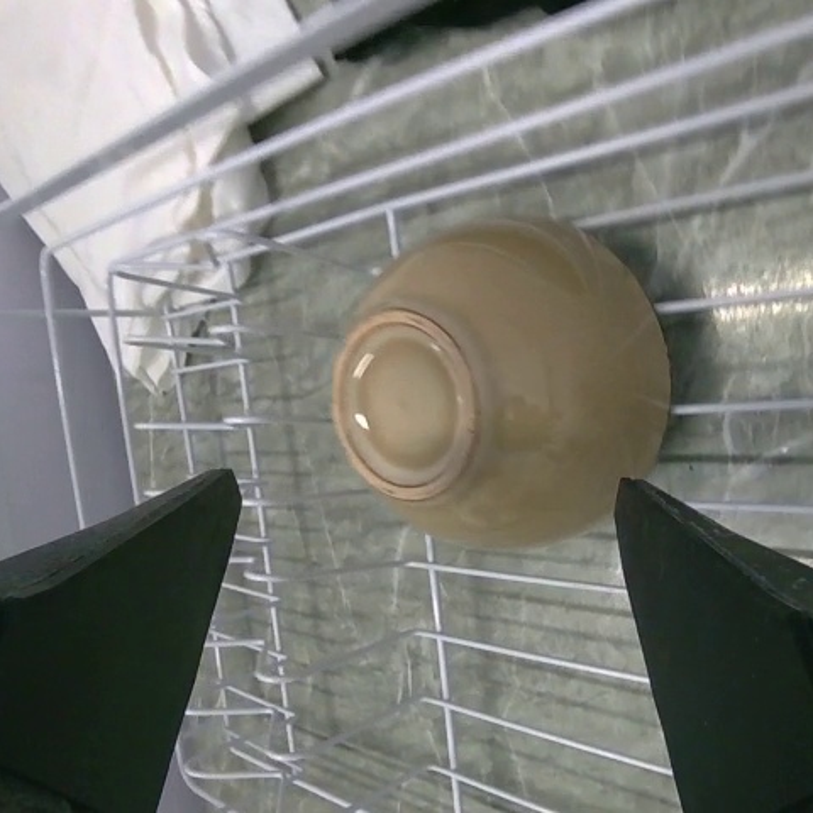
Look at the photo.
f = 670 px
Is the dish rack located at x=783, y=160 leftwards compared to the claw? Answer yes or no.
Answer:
no
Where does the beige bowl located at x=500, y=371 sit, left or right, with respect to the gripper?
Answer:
right
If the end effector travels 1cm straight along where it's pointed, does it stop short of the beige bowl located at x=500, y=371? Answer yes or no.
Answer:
yes
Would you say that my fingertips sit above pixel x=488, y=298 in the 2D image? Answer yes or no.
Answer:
no
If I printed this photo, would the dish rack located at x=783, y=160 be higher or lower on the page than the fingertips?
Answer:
higher
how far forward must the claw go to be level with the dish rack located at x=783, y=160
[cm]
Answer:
roughly 9.9cm
